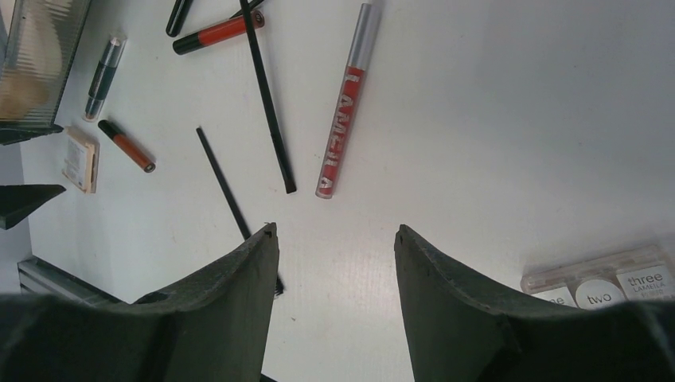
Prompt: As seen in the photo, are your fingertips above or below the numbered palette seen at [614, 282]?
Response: Above.

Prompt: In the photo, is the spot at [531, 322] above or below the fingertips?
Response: Below.

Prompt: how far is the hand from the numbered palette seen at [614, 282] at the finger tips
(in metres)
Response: 0.141 m.

